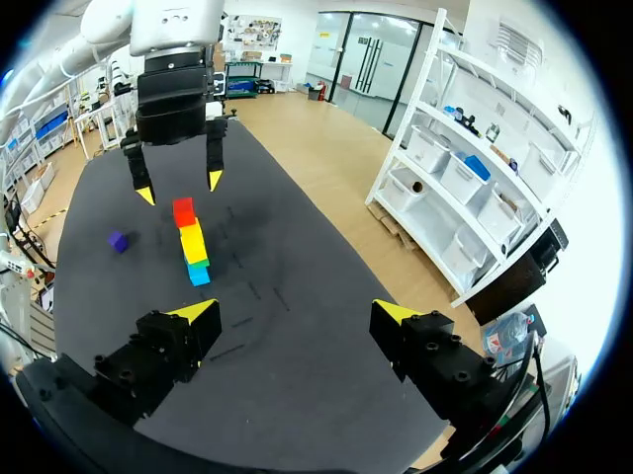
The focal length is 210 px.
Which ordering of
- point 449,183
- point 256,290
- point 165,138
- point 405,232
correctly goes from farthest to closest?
point 405,232 → point 449,183 → point 256,290 → point 165,138

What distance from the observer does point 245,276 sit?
0.34m

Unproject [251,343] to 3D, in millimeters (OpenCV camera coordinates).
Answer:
(-76, 168, 271)

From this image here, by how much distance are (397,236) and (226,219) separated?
141.7 cm

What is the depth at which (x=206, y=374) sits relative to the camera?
0.727ft

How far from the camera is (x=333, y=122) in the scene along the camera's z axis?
8.994 feet

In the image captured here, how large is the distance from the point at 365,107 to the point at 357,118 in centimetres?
26.2

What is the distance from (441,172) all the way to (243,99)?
123.83 inches

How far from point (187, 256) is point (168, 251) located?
0.391 ft

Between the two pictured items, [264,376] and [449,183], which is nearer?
[264,376]

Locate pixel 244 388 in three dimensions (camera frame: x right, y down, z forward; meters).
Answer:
(-0.082, 0.223, 0.222)

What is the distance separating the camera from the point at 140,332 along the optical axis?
0.182 ft

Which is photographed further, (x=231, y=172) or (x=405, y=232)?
(x=405, y=232)

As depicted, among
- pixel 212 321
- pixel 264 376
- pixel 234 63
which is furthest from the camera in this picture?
pixel 234 63

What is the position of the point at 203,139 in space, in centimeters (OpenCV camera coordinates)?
(-34.4, -31.2, 61.5)

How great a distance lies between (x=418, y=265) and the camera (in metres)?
1.36

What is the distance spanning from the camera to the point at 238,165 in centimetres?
54.4

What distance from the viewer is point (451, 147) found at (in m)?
1.05

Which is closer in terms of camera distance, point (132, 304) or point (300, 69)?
point (132, 304)

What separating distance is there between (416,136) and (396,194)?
465 millimetres

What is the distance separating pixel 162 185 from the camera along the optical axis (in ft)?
1.46

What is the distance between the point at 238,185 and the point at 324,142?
2025mm

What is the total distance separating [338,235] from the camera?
0.44m
